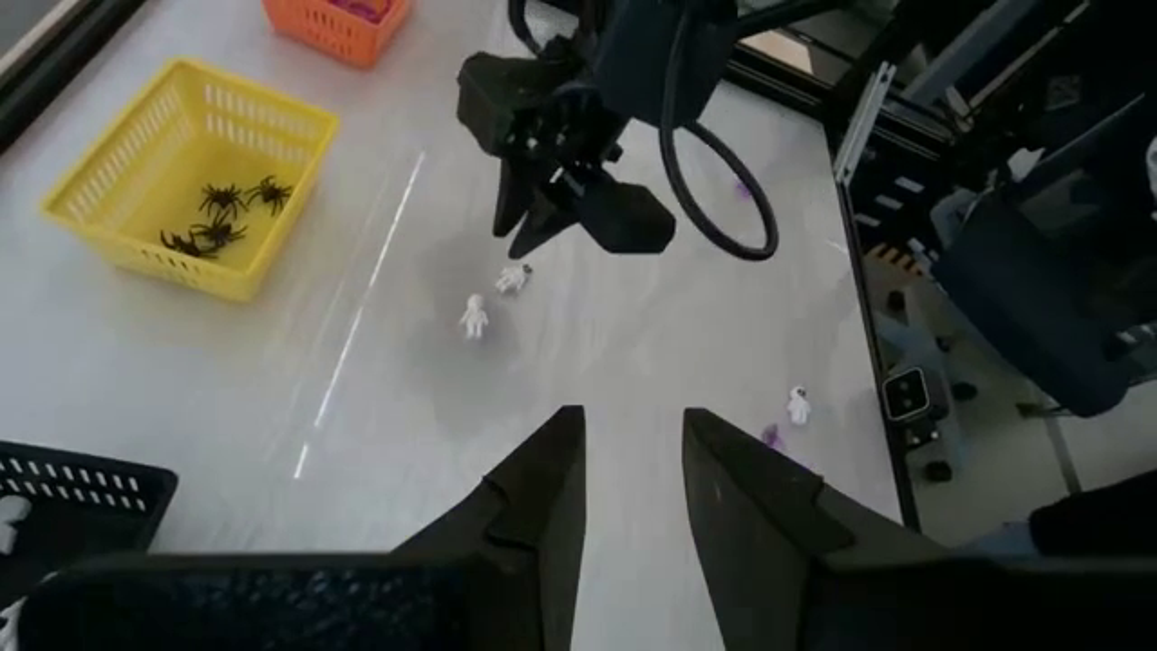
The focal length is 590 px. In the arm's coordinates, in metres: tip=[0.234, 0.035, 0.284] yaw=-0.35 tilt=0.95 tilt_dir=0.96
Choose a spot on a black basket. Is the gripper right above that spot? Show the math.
Black basket: pixel (98, 496)
Where the gripper would land: (435, 612)
Error right in the picture ≈ -0.178 m
Error up in the picture ≈ 0.045 m
Picture right, in the arm's axes = (cos(yaw), sin(yaw)) = (cos(-0.35), sin(-0.35)) = (0.939, -0.343)
Picture up, in the arm's axes = (-sin(yaw), cos(yaw)) = (0.343, 0.939)
Move = error right × picture right + error up × picture up = -0.178 × (0.939, -0.343) + 0.045 × (0.343, 0.939) = (-0.152, 0.103) m
Target = tip + move = (0.234, 0.035) + (-0.152, 0.103) = (0.082, 0.138) m
Length of the move = √((-0.152)² + 0.103²) = 0.184 m
Lined up (within 0.02 m)? 0.184 ≥ 0.02, so no
